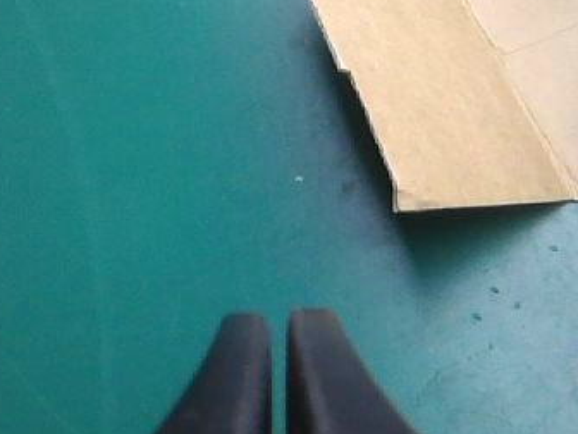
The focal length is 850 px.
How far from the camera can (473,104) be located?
366 millimetres

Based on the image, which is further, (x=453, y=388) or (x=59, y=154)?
(x=59, y=154)

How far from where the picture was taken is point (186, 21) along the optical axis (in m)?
0.440

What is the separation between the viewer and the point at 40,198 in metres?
0.425

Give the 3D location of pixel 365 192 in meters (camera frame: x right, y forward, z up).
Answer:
(0.035, 0.388, 0.011)

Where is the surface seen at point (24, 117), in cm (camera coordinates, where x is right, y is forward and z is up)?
(-13.9, 44.3, 5.2)

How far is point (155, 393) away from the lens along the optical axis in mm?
379

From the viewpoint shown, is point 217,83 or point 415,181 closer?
point 415,181

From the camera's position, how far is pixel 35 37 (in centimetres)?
45.9

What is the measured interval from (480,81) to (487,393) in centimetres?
13.4

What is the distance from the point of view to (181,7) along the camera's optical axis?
1.457 feet

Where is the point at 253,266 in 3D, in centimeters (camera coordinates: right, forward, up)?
(-1.6, 38.8, -2.2)

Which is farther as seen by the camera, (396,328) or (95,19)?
(95,19)

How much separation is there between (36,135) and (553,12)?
263mm

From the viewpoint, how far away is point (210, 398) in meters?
0.093

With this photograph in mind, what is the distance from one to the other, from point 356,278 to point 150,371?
0.100 metres

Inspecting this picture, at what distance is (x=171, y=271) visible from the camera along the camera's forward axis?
0.396m

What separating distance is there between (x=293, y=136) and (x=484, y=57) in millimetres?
96

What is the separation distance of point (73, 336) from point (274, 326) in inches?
11.96

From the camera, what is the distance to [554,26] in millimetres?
394

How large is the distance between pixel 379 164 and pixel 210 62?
0.105m
